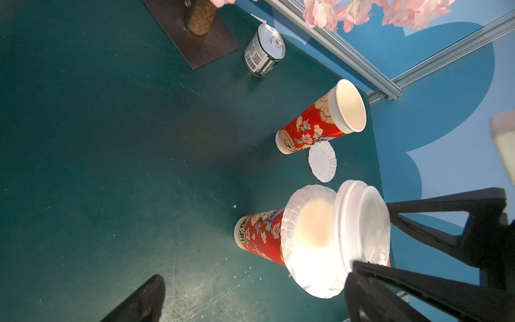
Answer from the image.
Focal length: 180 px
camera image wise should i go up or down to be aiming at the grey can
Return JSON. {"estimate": "up"}
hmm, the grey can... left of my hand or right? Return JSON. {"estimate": "right"}
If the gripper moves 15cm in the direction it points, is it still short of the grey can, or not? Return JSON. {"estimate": true}
